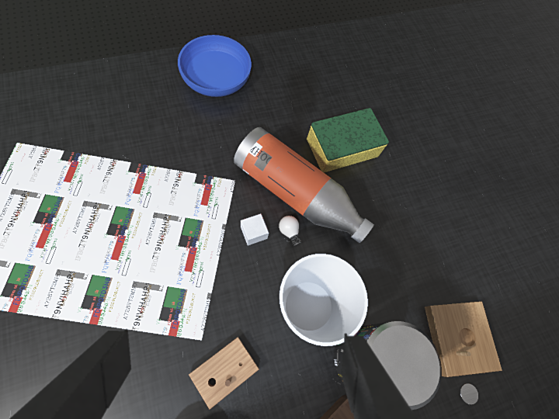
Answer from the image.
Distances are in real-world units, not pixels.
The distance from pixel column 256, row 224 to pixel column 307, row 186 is 7.9 cm.
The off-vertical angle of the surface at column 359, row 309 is 10°.
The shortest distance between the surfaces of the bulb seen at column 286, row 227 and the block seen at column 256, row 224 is 1.8 cm.
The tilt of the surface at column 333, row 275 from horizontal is 81°.
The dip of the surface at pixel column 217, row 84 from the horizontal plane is 0°.
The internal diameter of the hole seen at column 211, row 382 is 0.9 cm.
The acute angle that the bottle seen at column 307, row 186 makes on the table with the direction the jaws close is 37°.
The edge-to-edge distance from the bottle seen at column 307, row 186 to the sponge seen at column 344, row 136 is 2.1 cm.
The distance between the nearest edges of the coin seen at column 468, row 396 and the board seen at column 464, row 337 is 1.1 cm.
